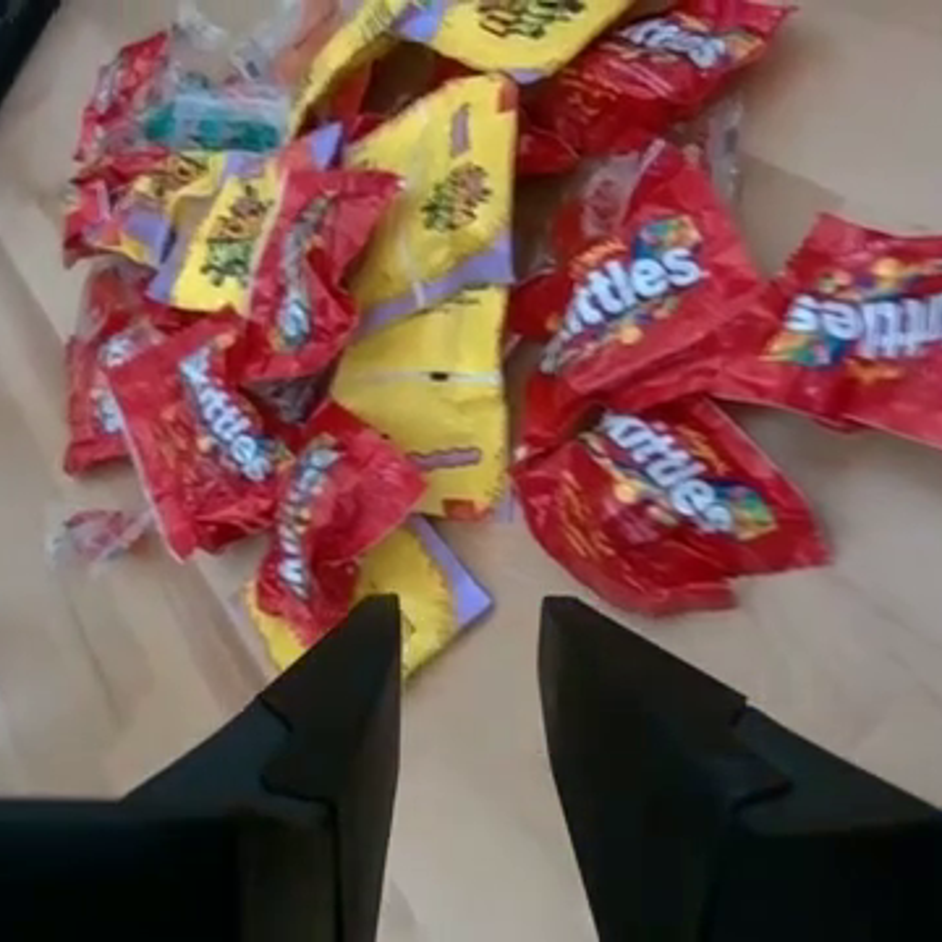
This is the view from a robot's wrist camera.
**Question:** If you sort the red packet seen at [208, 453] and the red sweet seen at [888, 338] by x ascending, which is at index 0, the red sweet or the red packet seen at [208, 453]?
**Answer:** the red packet

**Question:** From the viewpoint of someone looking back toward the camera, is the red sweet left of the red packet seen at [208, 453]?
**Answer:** yes

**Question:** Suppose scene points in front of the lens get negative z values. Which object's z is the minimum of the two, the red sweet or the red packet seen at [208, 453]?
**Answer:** the red packet

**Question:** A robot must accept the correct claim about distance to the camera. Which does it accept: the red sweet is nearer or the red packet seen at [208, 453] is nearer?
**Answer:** the red sweet is nearer

